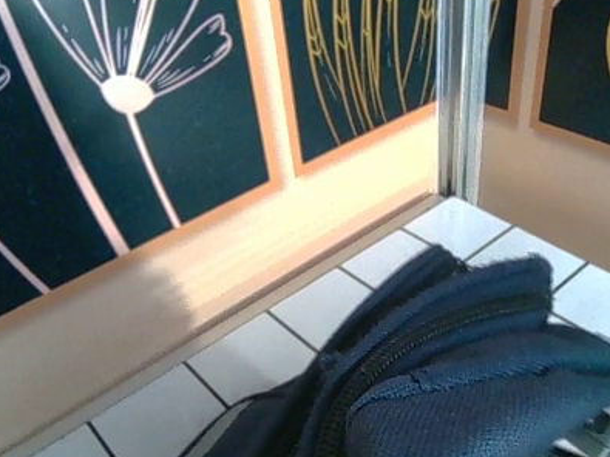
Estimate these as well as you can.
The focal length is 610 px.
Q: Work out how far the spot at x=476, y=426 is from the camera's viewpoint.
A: 3.1 in
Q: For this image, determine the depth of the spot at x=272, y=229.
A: 26.1 in
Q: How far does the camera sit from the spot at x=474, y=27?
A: 27.2 in
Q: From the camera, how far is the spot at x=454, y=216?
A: 29.2 in
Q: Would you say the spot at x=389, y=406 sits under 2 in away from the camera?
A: no
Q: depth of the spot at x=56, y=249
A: 20.5 in
